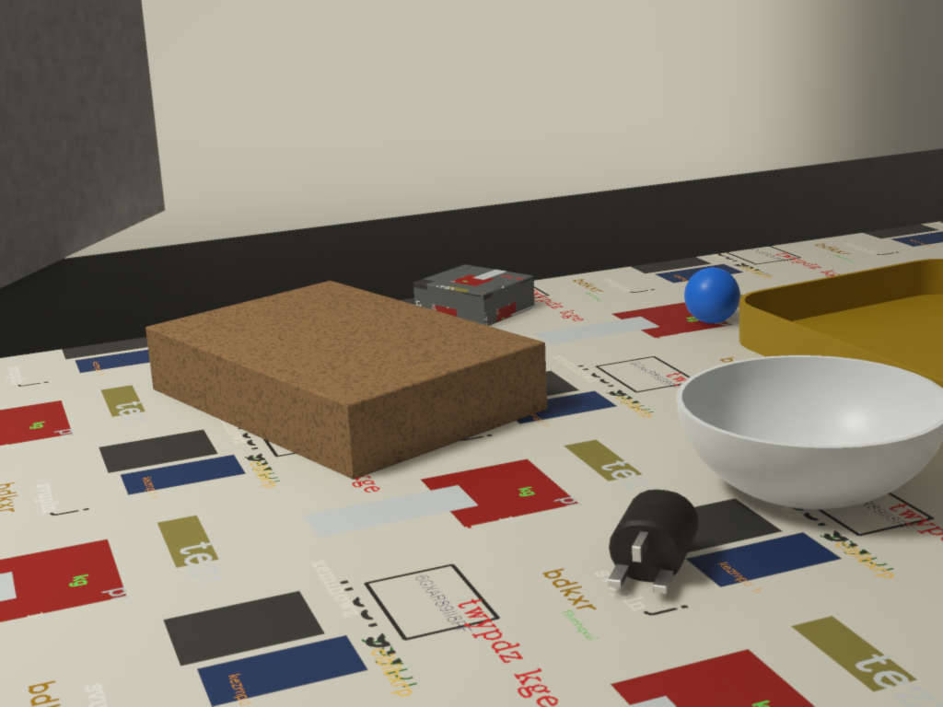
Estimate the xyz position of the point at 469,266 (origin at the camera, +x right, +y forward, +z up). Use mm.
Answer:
(-2, 1183, 73)

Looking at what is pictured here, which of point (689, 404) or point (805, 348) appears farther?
point (805, 348)

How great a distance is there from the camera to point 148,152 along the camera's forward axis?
594.8 centimetres

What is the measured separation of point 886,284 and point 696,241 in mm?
4098

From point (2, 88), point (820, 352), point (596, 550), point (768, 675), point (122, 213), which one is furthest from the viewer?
point (122, 213)

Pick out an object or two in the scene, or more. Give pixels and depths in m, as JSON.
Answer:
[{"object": "charger", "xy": [653, 538], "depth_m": 0.681}, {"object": "bowl", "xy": [812, 418], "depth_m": 0.839}]

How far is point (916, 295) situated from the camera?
3.700ft

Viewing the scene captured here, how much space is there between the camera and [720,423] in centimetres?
82.6

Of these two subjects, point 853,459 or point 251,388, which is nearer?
point 853,459

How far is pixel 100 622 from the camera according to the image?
677mm

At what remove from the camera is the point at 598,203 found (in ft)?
19.201

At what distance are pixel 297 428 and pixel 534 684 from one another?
0.303 meters

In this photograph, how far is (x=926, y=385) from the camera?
79.2 cm

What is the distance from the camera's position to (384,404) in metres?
0.832

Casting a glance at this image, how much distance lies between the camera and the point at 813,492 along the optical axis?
0.726m

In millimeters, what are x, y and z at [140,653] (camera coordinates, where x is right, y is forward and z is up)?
(-152, 647, -137)

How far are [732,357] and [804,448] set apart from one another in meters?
0.306

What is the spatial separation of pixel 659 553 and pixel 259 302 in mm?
448
